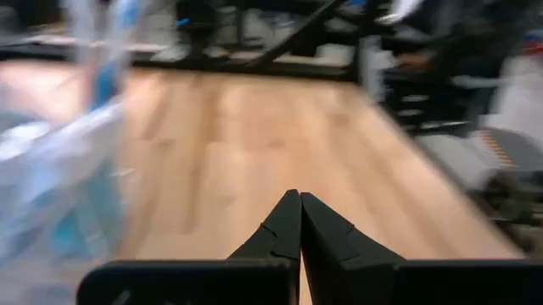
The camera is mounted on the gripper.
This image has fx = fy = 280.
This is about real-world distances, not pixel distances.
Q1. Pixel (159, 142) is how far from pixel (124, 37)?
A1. ~150 mm.

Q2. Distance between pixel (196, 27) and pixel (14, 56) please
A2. ~355 mm.

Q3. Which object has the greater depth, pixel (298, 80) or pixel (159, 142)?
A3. Pixel (298, 80).

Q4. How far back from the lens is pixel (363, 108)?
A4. ~545 mm.

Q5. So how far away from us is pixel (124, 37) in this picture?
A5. ~247 mm.

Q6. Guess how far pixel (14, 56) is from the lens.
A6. ~531 mm.

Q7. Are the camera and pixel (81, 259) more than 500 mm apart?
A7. No.

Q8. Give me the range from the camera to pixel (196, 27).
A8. ~552 mm.

